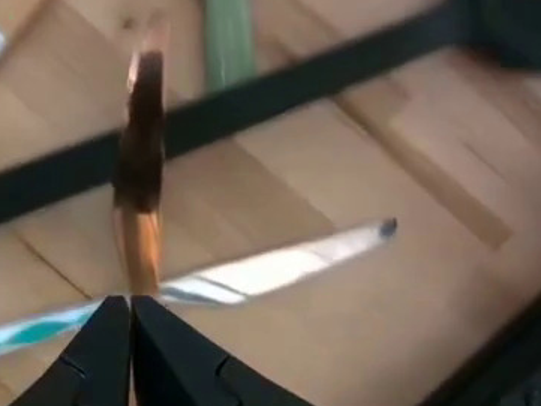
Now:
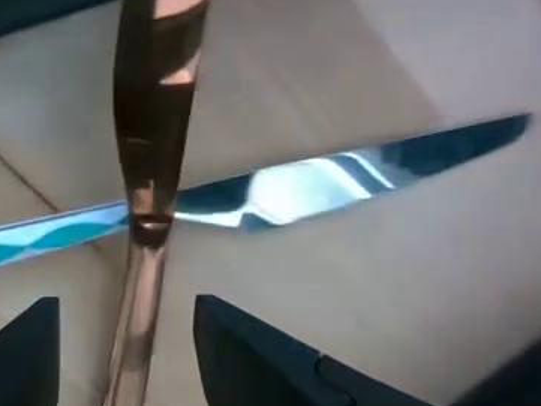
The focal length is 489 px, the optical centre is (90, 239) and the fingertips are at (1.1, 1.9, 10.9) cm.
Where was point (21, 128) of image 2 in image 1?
[66, 251]
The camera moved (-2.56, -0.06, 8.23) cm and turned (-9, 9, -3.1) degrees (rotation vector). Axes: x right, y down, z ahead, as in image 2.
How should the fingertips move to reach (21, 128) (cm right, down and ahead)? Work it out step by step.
Same point in image 1: (66, 251)
Lens distortion: small
With the camera's turn undone = (66, 251) rotated by (9, -9, 3.1) degrees = (-11, 170)
Disparity in y = 170 − 128 = 42 px
Pixels from centre = 170 − 239 = -69 px
Depth = (focal length × move down − pixels from centre × move ahead) ÷ disparity = (489 × (-0.06) − (-69) × 8.23) ÷ 42 = (-29.34 − (-567.87)) ÷ 42 = 538.53 ÷ 42 = 12.8 cm
Right of the camera = (x − centre x) × depth ÷ focal length = (21 − 90) × 12.8 ÷ 489 = -1.8 cm
Down from the camera = (y − centre y) × depth ÷ focal length = (128 − 239) × 12.8 ÷ 489 = -2.9 cm
Offset = (right, down, depth) − fingertips = (-1.8, -2.9, 12.8) − (1.1, 1.9, 10.9) = (-2.9, -4.8, 1.9) cm
If I closed now, would that point be between the fingertips? no
